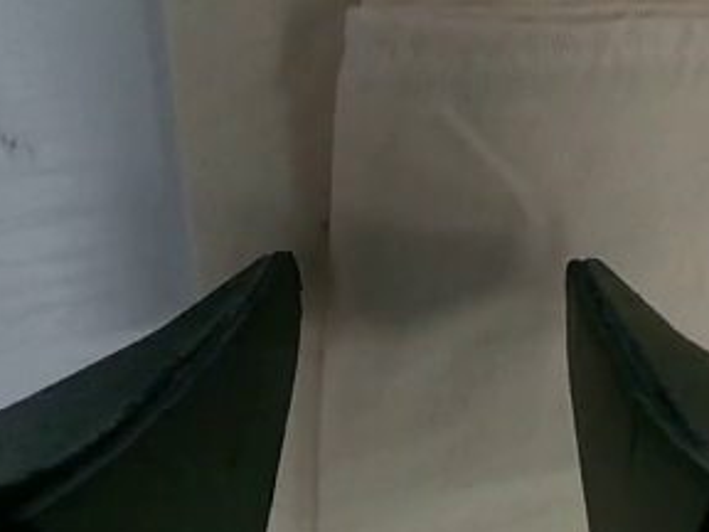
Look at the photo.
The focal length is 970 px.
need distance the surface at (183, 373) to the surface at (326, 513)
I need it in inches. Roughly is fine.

4 inches

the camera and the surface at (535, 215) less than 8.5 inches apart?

Yes

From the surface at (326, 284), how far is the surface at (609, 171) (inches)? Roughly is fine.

2 inches

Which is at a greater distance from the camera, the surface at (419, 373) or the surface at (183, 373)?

The surface at (419, 373)

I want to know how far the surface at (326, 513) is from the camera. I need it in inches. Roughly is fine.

7 inches

